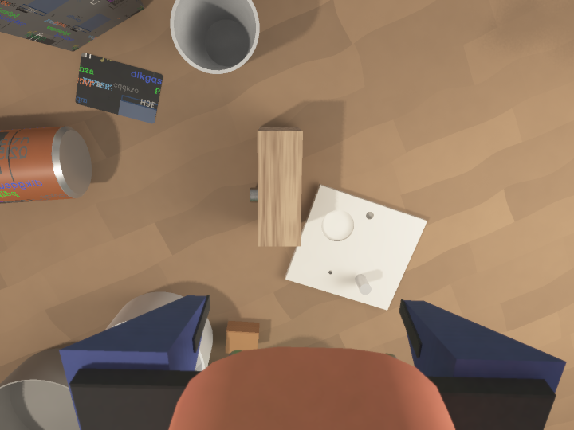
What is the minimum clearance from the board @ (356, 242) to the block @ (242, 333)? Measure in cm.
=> 7.0
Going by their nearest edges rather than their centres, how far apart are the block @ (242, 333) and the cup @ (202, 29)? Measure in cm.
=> 29.5
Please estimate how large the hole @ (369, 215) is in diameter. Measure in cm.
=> 0.9
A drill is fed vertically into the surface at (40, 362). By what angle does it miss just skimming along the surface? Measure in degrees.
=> 2
